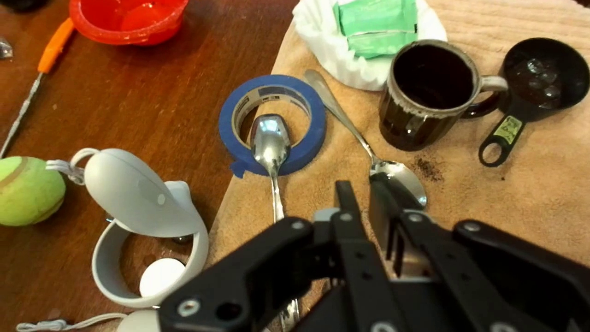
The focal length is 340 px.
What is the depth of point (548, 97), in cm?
35.9
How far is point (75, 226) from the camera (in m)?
0.33
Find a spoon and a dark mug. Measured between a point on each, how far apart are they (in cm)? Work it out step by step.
Spoon: at (402, 178), depth ≈ 32.1 cm
Dark mug: at (435, 84), depth ≈ 31.7 cm
Gap in the image plane ≈ 9.3 cm
Depth gap = 32.1 − 31.7 = 0.4 cm
Total distance = √(gap in the image plane² + depth gap²) = √(9.3² + 0.4²) = 9.3 cm
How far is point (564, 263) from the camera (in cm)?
10.0
